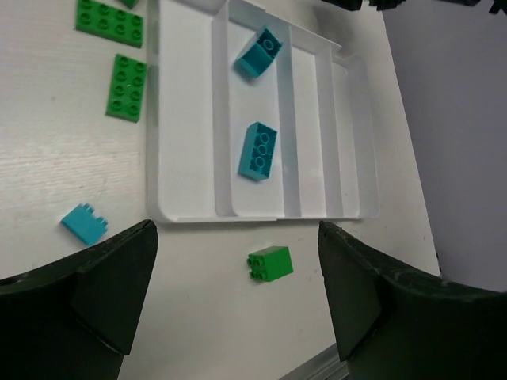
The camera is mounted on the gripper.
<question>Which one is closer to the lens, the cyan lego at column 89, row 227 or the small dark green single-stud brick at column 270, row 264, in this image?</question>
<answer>cyan lego</answer>
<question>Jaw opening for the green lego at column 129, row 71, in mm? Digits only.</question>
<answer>31</answer>
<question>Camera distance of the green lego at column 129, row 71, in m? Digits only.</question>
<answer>0.315</answer>
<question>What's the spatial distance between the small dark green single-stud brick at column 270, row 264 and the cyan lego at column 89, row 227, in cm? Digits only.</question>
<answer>19.4</answer>
